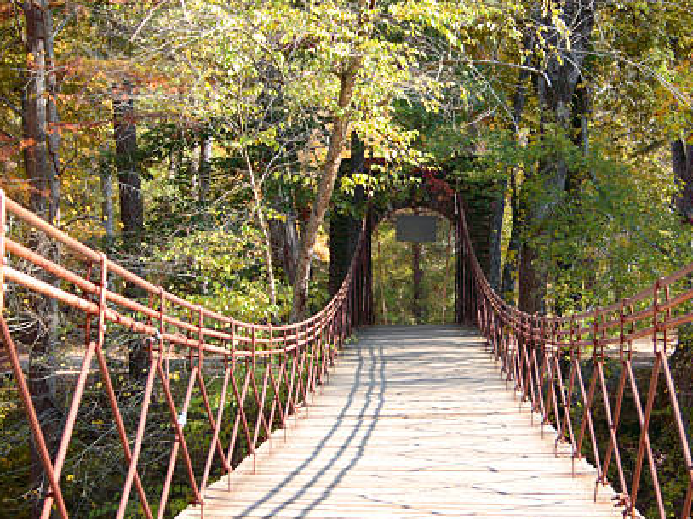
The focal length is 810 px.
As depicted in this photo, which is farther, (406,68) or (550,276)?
(550,276)

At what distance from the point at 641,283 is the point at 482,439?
17.0 ft

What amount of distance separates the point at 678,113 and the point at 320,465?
7.47 m

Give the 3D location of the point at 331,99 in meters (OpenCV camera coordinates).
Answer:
(-0.16, -1.75, 8.88)

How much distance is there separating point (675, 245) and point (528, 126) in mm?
5976

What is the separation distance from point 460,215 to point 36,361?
28.8ft

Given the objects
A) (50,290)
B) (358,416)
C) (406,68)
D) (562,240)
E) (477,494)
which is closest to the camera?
(50,290)

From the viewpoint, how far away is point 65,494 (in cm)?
1059

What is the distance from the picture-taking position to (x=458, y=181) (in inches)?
583

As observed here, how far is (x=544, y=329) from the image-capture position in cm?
677

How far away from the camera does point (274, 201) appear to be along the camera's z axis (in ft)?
37.6

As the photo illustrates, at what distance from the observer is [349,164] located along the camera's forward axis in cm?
1434

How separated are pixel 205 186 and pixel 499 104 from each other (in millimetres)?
4655

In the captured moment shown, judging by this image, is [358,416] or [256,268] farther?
[256,268]

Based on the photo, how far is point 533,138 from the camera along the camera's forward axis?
11276mm

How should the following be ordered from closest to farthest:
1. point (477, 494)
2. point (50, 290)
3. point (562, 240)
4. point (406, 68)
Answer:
1. point (50, 290)
2. point (477, 494)
3. point (406, 68)
4. point (562, 240)

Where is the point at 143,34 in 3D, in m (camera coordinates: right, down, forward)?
(-2.27, -2.54, 9.34)

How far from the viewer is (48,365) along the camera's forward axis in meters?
8.03

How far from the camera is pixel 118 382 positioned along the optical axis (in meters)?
10.8

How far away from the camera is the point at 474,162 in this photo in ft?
41.0

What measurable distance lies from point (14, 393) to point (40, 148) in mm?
3565

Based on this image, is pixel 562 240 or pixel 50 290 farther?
pixel 562 240

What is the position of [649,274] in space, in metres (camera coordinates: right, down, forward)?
(3.82, 0.19, 9.95)
